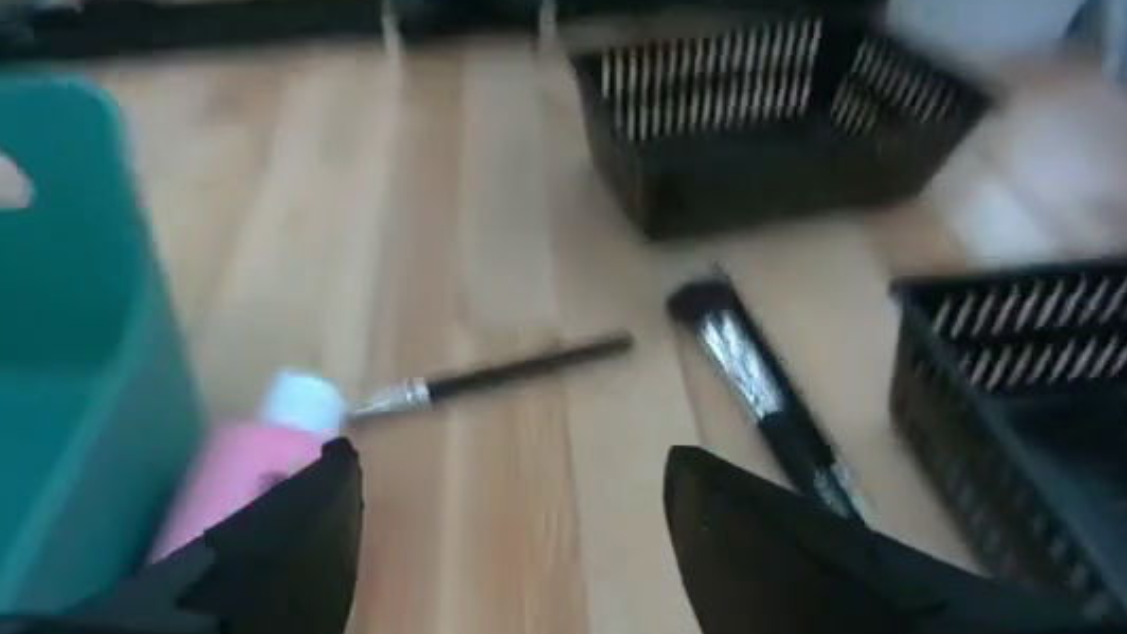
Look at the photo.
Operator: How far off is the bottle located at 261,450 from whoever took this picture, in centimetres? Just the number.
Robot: 19.7
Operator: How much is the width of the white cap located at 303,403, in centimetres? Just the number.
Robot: 2.6
